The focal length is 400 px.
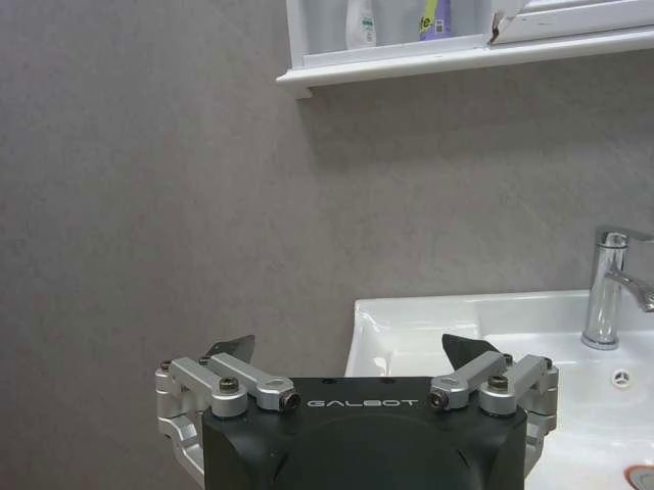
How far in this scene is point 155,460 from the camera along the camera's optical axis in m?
0.90

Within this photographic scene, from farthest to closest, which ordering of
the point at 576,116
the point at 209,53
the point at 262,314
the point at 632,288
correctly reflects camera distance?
the point at 262,314 → the point at 209,53 → the point at 576,116 → the point at 632,288

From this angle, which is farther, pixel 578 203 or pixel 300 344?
pixel 300 344

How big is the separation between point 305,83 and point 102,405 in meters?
0.81

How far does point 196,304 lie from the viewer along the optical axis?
79.9 centimetres

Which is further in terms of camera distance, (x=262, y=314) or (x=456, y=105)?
(x=262, y=314)

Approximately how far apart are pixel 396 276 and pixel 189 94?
492 millimetres

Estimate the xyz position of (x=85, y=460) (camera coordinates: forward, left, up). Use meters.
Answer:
(0.932, 0.564, -0.490)

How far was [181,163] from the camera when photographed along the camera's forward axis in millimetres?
740

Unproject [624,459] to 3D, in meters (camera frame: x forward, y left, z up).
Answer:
(0.563, -0.417, -0.295)

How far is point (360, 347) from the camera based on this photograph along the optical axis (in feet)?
2.06

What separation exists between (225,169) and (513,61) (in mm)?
488

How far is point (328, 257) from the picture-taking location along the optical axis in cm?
74.1

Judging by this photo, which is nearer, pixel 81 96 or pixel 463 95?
pixel 463 95

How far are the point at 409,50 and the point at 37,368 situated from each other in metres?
0.99

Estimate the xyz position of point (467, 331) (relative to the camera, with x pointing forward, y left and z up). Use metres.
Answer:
(0.682, -0.236, -0.137)

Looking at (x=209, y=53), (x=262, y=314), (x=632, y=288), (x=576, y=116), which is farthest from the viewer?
(x=262, y=314)

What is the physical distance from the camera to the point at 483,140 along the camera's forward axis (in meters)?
0.66

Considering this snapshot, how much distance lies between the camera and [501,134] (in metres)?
0.66

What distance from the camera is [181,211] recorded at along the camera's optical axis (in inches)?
29.96

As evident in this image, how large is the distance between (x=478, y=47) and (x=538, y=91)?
0.17 m

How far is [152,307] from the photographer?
815mm

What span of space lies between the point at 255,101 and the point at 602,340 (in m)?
0.69
